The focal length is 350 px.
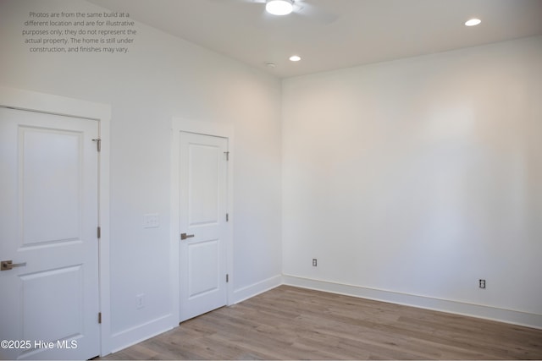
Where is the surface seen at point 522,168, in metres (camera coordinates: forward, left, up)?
(3.81, -2.71, 0.13)

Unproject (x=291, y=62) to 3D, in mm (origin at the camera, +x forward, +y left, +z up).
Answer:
(4641, -273, 1548)

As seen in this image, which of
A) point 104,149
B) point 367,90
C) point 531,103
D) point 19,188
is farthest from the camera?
point 367,90

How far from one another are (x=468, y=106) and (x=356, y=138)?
1.37 m

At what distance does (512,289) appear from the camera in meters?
3.83

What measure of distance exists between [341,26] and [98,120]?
245 centimetres

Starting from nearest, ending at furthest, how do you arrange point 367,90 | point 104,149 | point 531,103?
point 104,149 → point 531,103 → point 367,90

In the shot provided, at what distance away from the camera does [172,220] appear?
3727mm

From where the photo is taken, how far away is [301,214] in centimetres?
527

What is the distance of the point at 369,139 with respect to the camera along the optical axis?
4.69 meters

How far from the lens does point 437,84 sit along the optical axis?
14.0ft

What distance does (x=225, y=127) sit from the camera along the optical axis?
4375 millimetres

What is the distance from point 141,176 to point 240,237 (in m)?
1.68

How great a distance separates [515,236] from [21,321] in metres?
4.66

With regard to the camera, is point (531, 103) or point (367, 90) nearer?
point (531, 103)

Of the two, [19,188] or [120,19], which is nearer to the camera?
[19,188]

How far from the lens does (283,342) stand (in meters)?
3.37

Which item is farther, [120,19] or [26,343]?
[120,19]

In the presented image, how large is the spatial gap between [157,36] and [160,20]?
0.77 ft

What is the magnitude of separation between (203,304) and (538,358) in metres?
3.26

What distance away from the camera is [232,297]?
4.44 meters

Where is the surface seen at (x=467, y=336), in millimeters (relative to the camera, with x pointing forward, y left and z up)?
(3473, -1929, -1542)

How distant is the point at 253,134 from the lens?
16.0ft
